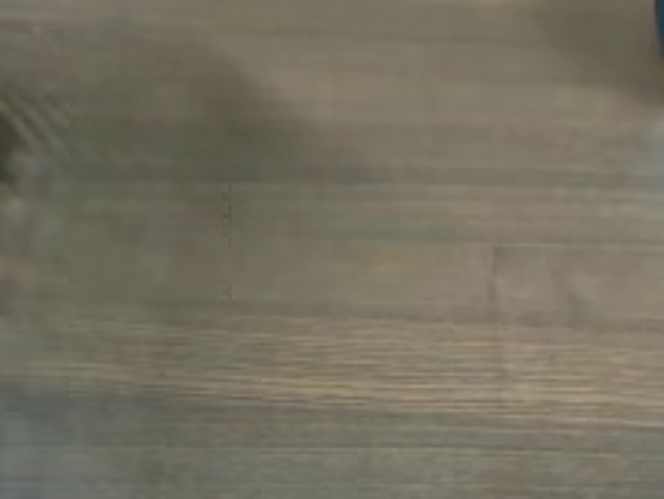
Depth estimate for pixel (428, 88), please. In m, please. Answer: ~0.556 m
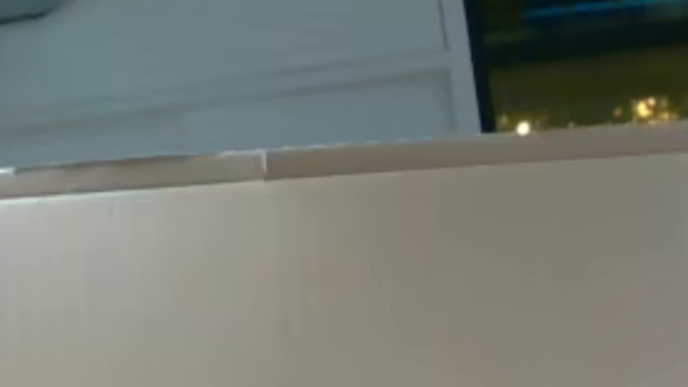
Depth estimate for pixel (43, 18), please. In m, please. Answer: ~3.041 m
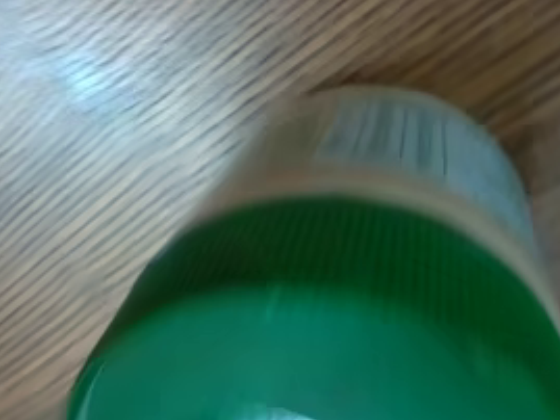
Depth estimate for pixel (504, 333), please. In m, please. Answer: ~0.075 m
